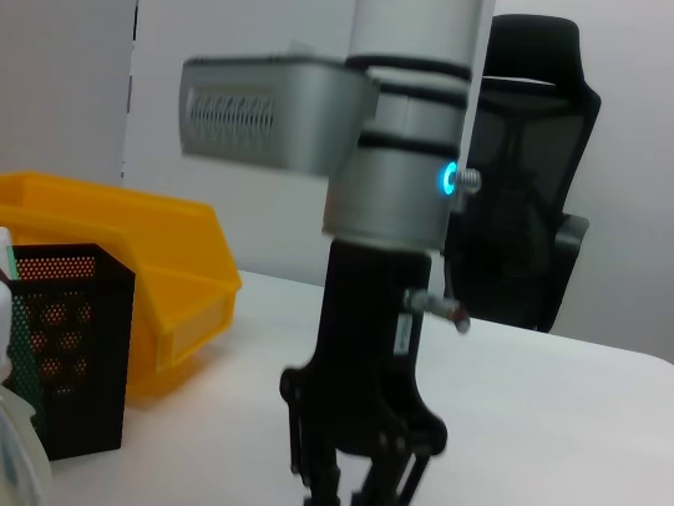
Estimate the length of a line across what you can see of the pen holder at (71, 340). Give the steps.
Actual span ≈ 12.9 cm
Edges: (56, 245), (59, 459)
Span in the image = sqrt((59 - 56)^2 + (459 - 245)^2) = 214 px
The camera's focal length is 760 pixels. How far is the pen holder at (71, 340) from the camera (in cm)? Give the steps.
Distance from the camera = focal length * actual span / span in the image = 760 * 12.9 / 214 = 45.8 cm
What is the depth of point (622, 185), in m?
2.446
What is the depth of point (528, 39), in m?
2.198
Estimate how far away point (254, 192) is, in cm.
89.5
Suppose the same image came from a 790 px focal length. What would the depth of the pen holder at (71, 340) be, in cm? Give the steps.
Distance from the camera = focal length * actual span / span in the image = 790 * 12.9 / 214 = 47.6 cm
